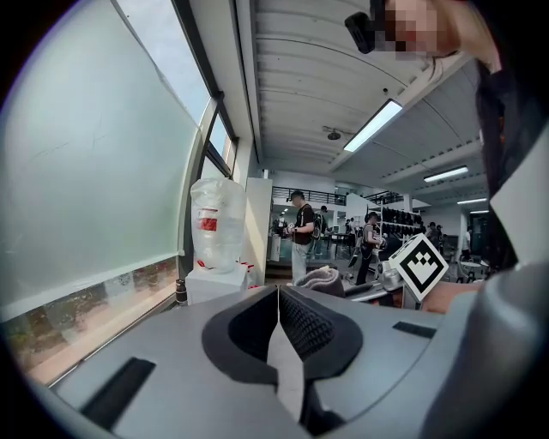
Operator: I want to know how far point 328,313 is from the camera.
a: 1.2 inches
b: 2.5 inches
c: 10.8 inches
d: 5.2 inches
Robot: b
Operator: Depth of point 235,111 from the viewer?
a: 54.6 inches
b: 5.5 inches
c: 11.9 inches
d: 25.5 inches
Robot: a
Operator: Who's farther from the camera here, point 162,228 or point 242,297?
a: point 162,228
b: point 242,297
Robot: a
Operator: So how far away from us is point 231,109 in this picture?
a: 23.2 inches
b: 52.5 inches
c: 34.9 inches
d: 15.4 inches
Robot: b
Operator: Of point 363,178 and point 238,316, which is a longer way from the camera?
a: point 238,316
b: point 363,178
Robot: b
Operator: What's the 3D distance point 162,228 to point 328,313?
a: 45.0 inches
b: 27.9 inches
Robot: a
